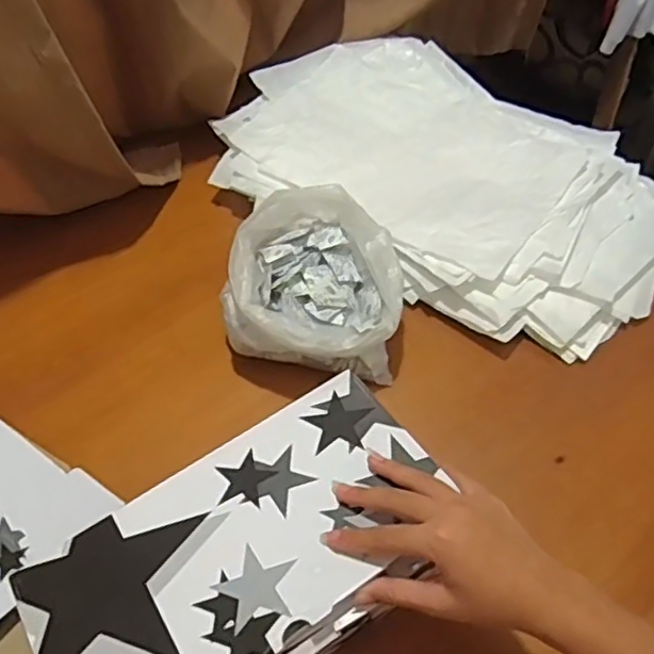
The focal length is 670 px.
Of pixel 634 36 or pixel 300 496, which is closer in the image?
pixel 300 496

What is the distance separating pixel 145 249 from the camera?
72.4cm

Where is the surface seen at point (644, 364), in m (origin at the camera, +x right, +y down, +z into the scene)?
(0.305, 0.036, 0.642)

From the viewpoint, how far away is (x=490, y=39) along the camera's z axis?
104.7 centimetres

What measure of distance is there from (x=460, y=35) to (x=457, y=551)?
34.34 inches

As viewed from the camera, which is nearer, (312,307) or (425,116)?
(312,307)

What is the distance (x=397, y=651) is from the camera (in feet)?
1.946

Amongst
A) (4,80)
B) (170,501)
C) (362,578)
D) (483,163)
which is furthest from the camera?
(483,163)

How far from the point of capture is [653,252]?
2.246 ft

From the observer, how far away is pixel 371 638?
607 millimetres

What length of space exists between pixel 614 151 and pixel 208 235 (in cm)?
45.1

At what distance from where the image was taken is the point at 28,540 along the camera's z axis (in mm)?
528

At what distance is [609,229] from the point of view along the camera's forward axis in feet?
2.265

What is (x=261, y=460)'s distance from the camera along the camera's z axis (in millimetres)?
488

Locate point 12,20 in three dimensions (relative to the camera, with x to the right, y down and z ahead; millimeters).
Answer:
(-248, -241, 528)

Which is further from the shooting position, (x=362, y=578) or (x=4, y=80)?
(x=4, y=80)

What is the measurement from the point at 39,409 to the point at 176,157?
349mm

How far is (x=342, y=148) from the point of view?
764mm

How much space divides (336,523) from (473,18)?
0.854 m

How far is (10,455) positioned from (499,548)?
16.35 inches

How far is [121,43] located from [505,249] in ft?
1.505

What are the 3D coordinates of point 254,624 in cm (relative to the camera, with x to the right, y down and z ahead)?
(-4.5, 18.3, 41.2)

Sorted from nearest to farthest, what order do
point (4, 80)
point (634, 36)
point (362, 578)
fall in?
point (362, 578) < point (4, 80) < point (634, 36)
